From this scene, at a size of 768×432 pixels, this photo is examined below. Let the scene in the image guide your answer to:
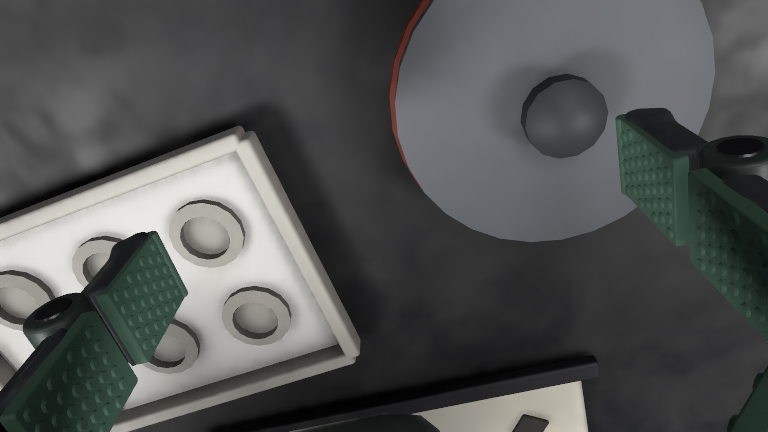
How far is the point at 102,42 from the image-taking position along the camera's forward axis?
0.245 meters

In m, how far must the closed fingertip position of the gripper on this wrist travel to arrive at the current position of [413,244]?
0.122

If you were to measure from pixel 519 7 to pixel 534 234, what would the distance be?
96 millimetres

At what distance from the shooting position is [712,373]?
0.333 meters

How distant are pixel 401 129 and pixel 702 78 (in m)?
0.117

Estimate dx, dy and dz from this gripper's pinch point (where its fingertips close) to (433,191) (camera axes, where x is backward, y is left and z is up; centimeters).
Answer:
(-6.8, -2.0, 0.9)

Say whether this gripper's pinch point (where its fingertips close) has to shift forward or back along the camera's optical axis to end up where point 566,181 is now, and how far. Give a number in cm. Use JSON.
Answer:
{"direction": "forward", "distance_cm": 6.2}

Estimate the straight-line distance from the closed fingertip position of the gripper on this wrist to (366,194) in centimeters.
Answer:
10.8

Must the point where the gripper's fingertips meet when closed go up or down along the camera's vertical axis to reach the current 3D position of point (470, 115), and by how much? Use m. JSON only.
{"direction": "up", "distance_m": 0.037}

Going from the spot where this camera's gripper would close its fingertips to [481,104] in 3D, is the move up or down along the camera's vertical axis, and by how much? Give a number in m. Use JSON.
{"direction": "up", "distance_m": 0.041}

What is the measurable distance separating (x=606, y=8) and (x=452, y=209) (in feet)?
0.315

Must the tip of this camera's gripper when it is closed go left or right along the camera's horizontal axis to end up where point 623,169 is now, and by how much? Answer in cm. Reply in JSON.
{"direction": "right", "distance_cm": 6.8}

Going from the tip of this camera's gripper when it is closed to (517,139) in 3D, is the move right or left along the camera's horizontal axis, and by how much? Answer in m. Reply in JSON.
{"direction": "right", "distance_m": 0.052}

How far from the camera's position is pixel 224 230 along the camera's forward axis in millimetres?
278

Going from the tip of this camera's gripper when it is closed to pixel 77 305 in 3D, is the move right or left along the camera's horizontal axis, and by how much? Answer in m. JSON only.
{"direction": "left", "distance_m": 0.077}

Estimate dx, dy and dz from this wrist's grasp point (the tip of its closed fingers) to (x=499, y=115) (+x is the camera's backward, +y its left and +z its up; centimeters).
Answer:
(-4.9, -4.4, 3.7)

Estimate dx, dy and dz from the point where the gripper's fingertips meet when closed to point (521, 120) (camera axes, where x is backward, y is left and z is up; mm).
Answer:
(-42, -51, 34)

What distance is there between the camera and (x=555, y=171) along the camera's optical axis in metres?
0.232

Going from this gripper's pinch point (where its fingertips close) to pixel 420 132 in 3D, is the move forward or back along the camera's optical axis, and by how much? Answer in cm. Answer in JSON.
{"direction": "forward", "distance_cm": 5.4}

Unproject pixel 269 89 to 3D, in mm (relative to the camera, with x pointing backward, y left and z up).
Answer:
(-255, 51, 57)
